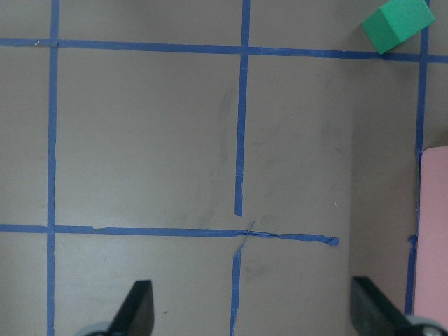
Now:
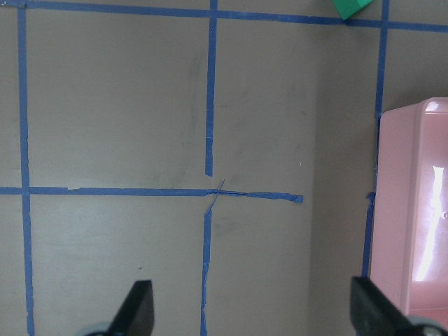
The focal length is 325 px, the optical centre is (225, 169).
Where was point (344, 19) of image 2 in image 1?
[380, 53]
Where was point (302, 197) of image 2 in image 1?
[337, 239]
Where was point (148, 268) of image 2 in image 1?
[173, 313]
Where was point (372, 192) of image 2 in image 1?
[414, 235]
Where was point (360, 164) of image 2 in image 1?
[400, 204]
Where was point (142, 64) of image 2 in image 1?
[172, 101]
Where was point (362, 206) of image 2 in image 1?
[403, 249]
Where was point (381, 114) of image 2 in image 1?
[423, 151]
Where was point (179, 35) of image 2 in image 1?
[210, 72]
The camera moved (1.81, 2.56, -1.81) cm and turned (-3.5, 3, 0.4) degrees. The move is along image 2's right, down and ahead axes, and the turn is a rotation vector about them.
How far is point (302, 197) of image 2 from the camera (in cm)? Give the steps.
In image 1: (337, 239)
Lens distortion: small
Corrected for the turn = (337, 239) rotated by (3.5, -3, -0.4) degrees = (318, 217)
Parallax in y = 217 - 197 = 20 px
Pixels from centre = 217 - 169 = 48 px
Depth = (focal length * move down - pixels from centre * move ahead) / parallax = (325 * 2.56 - 48 * (-1.81)) / 20 = (832 - (-86.88)) / 20 = 918.88 / 20 = 45.9 cm
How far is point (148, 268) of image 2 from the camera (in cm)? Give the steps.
In image 1: (173, 313)
Lens distortion: small
Corrected for the turn = (173, 313) rotated by (3.5, -3, -0.4) degrees = (158, 291)
Parallax in y = 291 - 268 = 23 px
Pixels from centre = 291 - 169 = 122 px
Depth = (focal length * move down - pixels from centre * move ahead) / parallax = (325 * 2.56 - 122 * (-1.81)) / 23 = (832 - (-220.82)) / 23 = 1052.82 / 23 = 45.8 cm
